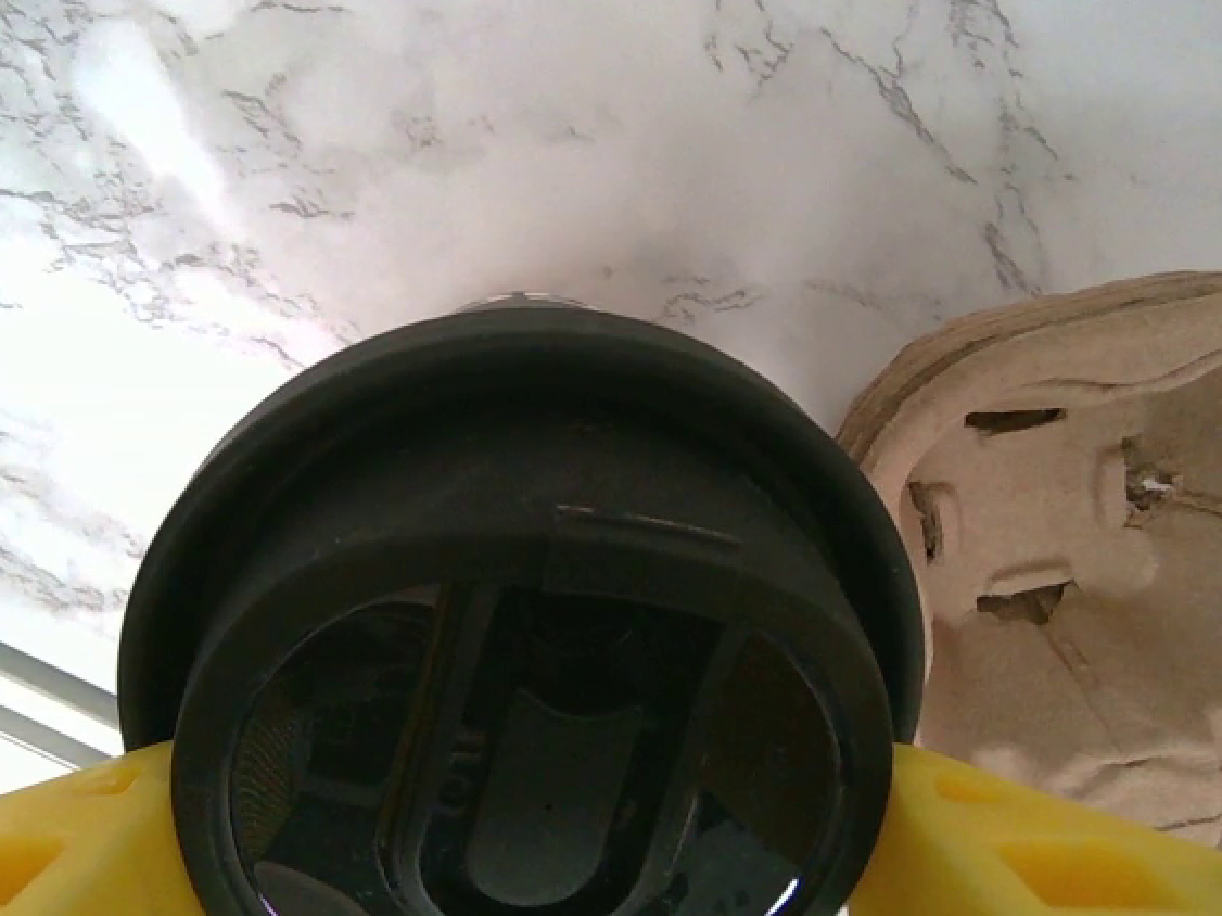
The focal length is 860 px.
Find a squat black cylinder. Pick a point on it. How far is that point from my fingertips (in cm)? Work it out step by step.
Where the fingertips would meet: pixel (532, 792), depth ~ 9.3 cm
Squat black cylinder: pixel (524, 630), depth ~ 7.4 cm
Forward = object depth - fingertip depth = 7.4 - 9.3 = -1.9 cm
Right of the fingertips ~ -0.1 cm
Down from the fingertips ~ -2.2 cm
Straight-line distance = sqrt(forward**2 + right**2 + down**2) = sqrt((-1.9)**2 + (-0.1)**2 + (-2.2)**2) = 2.9 cm
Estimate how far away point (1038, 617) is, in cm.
19.7
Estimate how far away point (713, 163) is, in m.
0.183
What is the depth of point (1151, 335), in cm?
13.6
